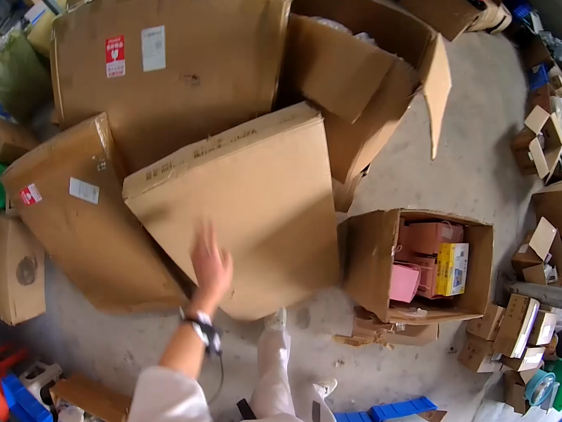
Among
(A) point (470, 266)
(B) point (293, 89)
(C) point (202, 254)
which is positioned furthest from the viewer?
(A) point (470, 266)

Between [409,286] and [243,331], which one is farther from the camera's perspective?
[243,331]

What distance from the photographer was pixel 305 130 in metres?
0.62

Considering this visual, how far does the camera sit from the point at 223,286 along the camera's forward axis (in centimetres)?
55.4

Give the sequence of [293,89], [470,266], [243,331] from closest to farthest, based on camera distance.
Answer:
[293,89] → [470,266] → [243,331]

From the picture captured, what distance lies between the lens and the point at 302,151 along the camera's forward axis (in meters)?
0.65

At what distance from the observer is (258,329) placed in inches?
45.35

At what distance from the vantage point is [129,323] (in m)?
1.05

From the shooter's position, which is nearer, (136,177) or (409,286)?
(136,177)

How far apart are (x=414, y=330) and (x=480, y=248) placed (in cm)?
48.4

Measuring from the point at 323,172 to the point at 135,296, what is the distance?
3.283 feet

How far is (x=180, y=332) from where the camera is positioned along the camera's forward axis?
432mm

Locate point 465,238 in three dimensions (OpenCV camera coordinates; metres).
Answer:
(0.776, 0.105, 0.870)

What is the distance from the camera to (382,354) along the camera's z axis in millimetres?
1141

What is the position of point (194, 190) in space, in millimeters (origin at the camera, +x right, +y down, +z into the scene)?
(-221, -53, 627)

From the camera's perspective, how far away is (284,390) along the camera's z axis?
2.049 feet

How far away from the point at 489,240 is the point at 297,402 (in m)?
1.25

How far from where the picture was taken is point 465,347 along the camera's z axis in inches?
43.70

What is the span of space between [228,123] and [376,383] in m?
1.47

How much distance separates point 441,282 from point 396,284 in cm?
19.8

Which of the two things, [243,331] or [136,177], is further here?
[243,331]

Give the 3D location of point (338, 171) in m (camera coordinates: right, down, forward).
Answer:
(0.179, -0.123, 0.778)

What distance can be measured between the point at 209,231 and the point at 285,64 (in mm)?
482
